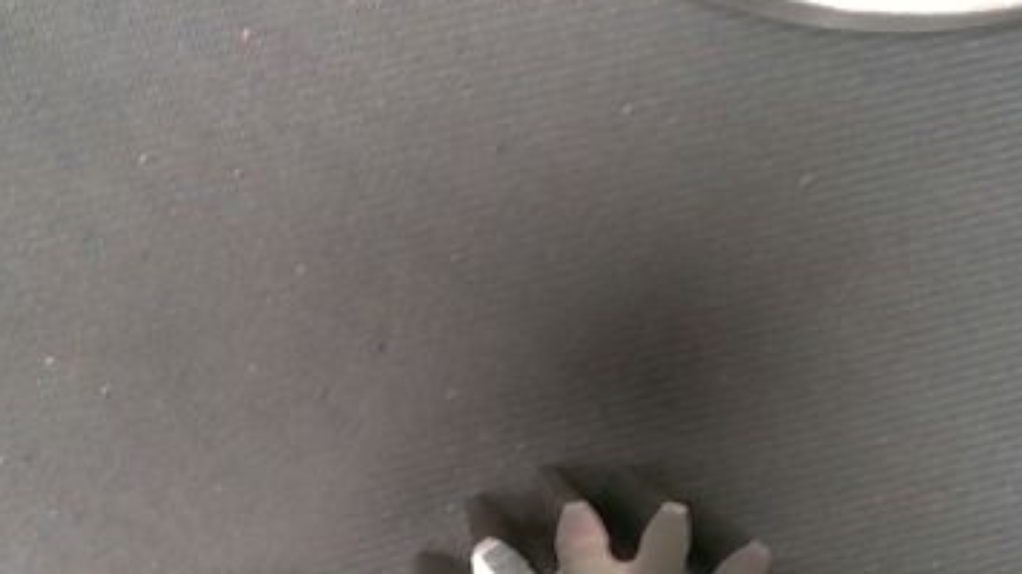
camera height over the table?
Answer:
It's 119 millimetres up.
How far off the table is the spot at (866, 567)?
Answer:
It's 0 millimetres up.
